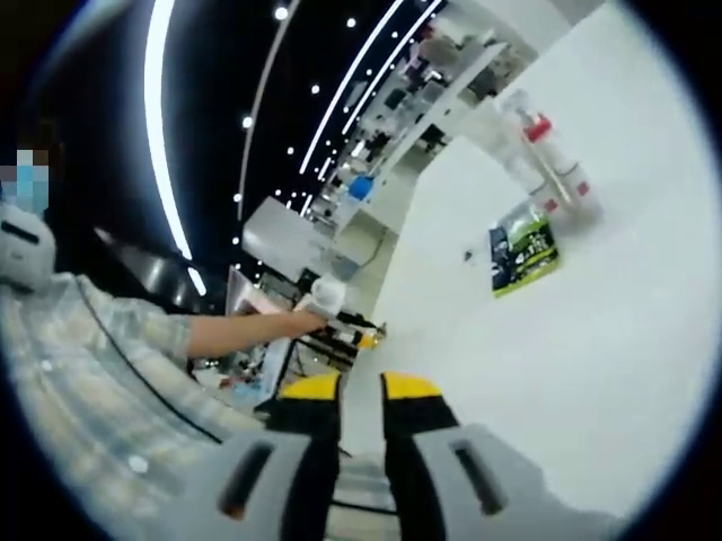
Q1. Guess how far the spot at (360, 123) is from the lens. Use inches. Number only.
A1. 211.7

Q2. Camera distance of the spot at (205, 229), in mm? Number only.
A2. 3467

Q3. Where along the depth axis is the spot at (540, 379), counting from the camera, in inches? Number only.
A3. 6.5

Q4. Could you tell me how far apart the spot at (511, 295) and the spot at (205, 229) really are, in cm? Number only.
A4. 440.6

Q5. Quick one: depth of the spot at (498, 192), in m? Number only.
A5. 0.408

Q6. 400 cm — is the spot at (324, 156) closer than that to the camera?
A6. No

